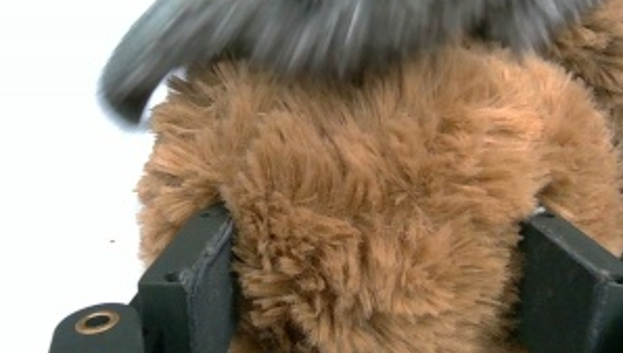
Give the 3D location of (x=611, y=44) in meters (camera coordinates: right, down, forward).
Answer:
(0.081, -0.036, 0.120)

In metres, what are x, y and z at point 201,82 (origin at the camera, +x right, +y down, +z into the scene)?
(-0.023, -0.020, 0.098)

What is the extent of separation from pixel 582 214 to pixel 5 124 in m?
0.26

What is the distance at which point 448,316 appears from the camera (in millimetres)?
82

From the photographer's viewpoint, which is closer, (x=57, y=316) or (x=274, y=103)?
(x=274, y=103)

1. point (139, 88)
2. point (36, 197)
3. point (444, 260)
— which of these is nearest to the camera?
point (444, 260)

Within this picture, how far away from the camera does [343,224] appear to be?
0.08 meters

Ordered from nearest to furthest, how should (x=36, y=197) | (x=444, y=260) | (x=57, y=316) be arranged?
1. (x=444, y=260)
2. (x=57, y=316)
3. (x=36, y=197)

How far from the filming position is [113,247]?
0.20 metres

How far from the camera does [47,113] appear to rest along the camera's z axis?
24.4 centimetres

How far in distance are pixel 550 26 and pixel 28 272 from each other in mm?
208

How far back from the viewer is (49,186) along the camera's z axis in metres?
0.22

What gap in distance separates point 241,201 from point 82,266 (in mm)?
138

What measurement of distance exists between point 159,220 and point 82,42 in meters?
0.22

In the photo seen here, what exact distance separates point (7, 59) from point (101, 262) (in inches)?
5.95

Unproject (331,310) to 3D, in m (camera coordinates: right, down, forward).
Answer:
(0.004, 0.025, 0.084)

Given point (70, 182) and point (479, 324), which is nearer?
point (479, 324)

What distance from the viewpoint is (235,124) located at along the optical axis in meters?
0.09

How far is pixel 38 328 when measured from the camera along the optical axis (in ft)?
0.58

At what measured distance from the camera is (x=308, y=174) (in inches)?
3.38

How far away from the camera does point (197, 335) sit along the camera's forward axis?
7.1cm
